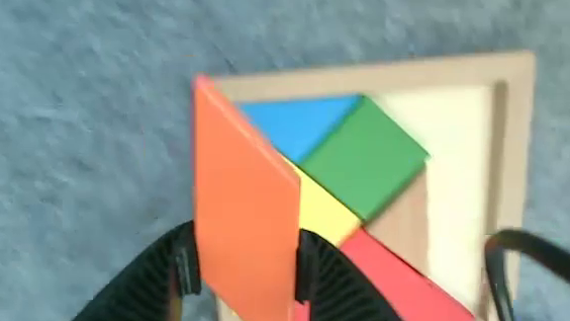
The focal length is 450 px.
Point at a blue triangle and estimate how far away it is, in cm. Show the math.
Pixel: (296, 126)
Opposite edges: (300, 100), (304, 158)
Apparent size = √((304 − 300)² + (158 − 100)²) = 58 px
Physical size ≈ 2.2 cm
Depth = focal length × physical size / apparent size = 450 × 2.2 / 58 = 17.1 cm
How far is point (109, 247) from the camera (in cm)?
19.1
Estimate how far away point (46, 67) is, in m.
0.173
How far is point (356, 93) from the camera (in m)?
0.167
